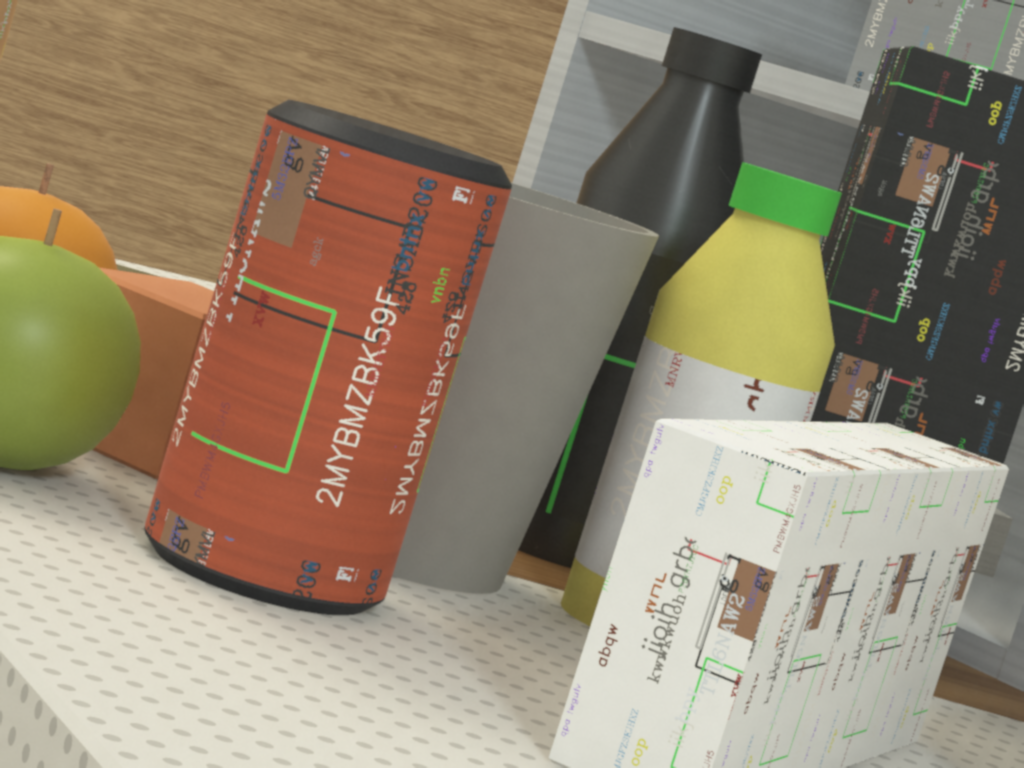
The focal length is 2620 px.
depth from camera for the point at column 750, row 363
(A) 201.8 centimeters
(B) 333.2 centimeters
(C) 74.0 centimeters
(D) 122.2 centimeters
(C)

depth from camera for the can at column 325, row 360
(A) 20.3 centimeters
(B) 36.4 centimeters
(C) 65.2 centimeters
(C)

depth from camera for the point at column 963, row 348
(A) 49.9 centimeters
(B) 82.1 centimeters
(B)

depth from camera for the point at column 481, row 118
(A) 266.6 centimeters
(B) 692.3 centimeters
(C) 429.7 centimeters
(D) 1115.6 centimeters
(C)

